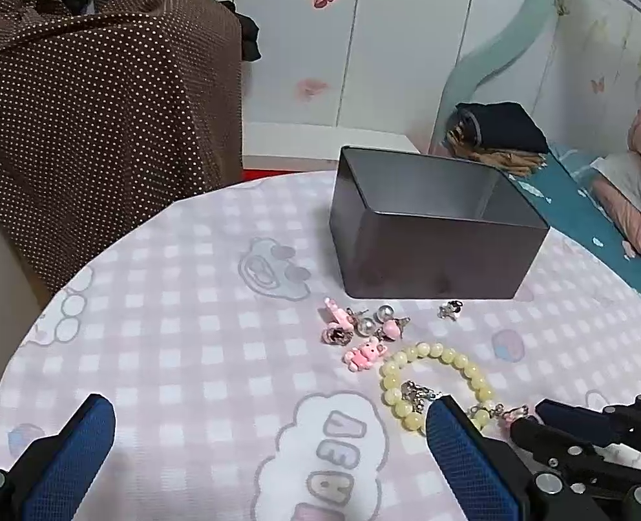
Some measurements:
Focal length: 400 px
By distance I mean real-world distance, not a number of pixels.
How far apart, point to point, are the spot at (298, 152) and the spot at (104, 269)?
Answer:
976 millimetres
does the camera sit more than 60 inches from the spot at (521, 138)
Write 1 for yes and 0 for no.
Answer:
0
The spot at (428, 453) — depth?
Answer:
184 millimetres
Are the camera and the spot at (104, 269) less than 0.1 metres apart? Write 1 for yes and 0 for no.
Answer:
0
